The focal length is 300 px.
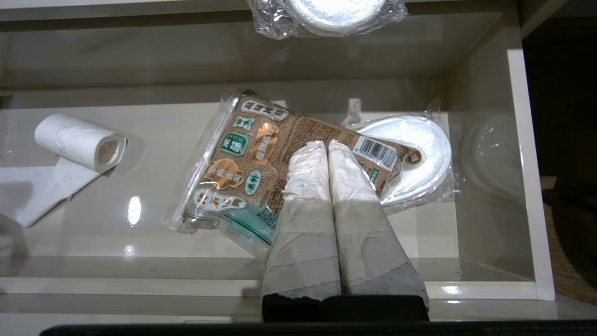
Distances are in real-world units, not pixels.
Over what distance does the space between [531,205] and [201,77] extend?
441 mm

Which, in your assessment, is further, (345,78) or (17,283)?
(345,78)

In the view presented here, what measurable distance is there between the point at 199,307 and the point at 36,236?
0.374 meters

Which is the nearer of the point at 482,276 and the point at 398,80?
the point at 482,276

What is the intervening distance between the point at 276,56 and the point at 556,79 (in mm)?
874

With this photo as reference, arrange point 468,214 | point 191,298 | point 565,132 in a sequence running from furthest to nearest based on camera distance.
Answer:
point 565,132 > point 468,214 > point 191,298

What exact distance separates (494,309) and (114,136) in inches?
19.60

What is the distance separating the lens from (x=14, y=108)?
1.631 ft

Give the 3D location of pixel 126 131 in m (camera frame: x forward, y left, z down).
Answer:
(0.477, 0.268, -0.068)

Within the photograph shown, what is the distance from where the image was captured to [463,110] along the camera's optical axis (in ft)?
1.328

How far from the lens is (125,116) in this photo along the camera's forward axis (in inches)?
18.92

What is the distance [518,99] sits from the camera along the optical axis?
0.306 m

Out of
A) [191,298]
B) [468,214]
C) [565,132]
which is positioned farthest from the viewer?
[565,132]

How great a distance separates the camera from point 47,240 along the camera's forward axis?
0.466 meters

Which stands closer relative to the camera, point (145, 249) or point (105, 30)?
point (105, 30)

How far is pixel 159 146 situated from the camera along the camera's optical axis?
470 mm

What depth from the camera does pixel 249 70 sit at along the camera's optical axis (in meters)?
0.432

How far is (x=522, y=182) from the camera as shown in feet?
0.998

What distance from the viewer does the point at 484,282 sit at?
11.39 inches

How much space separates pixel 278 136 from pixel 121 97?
0.283m

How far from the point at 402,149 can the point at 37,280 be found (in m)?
0.429

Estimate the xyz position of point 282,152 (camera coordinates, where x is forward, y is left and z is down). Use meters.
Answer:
(0.385, 0.020, -0.028)

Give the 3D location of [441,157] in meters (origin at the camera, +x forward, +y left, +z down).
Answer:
(0.407, -0.191, -0.023)
